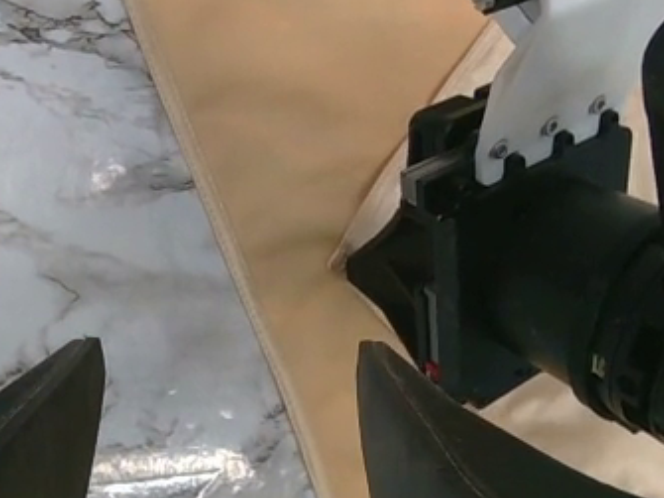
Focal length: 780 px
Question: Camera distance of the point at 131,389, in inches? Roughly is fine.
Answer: 12 inches, roughly.

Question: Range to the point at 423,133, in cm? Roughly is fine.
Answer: It's about 23 centimeters away.

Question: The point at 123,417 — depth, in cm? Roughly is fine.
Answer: 30 centimeters.

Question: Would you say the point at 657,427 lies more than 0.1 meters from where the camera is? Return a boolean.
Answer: True

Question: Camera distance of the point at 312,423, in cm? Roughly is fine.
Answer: Looks like 34 centimeters.

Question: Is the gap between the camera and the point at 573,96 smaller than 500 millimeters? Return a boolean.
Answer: True

